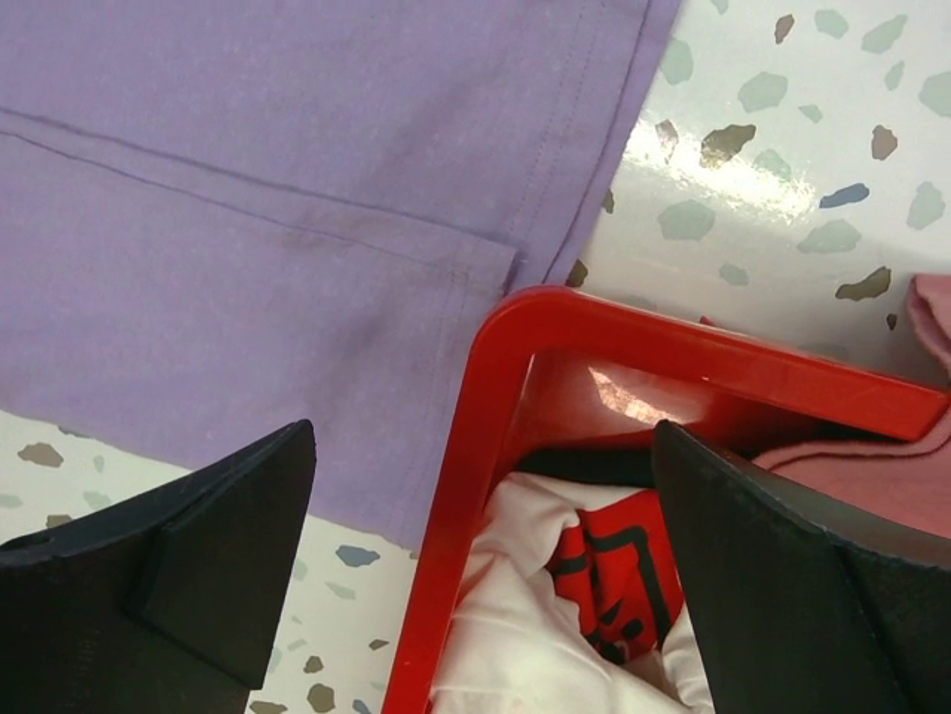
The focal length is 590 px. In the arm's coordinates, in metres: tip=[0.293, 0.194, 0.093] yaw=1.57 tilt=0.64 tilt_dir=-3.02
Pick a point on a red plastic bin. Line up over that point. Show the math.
Red plastic bin: at (569, 368)
Spot straight below the gripper: (483, 430)
Offset right in the picture ≈ 0.026 m
Offset up in the picture ≈ -0.002 m
Picture right, in the arm's axes = (cos(yaw), sin(yaw)) = (cos(1.57), sin(1.57)) = (0.001, 1.000)
Picture up, in the arm's axes = (-sin(yaw), cos(yaw)) = (-1.000, 0.001)
Move = offset right × picture right + offset up × picture up = 0.026 × (0.001, 1.000) + (-0.002) × (-1.000, 0.001) = (0.002, 0.026) m
Goal = tip + move = (0.293, 0.194) + (0.002, 0.026) = (0.295, 0.220) m
Length of the move = √(0.002² + 0.026²) = 0.026 m
Lined up before moving (within 0.02 m)? 0.026 ≥ 0.02, so no
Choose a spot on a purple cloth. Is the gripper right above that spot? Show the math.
Purple cloth: at (272, 207)
Spot straight below the gripper: (483, 430)
Offset right in the picture ≈ -0.087 m
Offset up in the picture ≈ 0.058 m
Picture right, in the arm's axes = (cos(yaw), sin(yaw)) = (cos(1.57), sin(1.57)) = (0.001, 1.000)
Picture up, in the arm's axes = (-sin(yaw), cos(yaw)) = (-1.000, 0.001)
Move = offset right × picture right + offset up × picture up = -0.087 × (0.001, 1.000) + 0.058 × (-1.000, 0.001) = (-0.058, -0.087) m
Goal = tip + move = (0.293, 0.194) + (-0.058, -0.087) = (0.235, 0.107) m
Length of the move = √((-0.058)² + (-0.087)²) = 0.105 m
Lined up (within 0.02 m)? 0.105 ≥ 0.02, so no
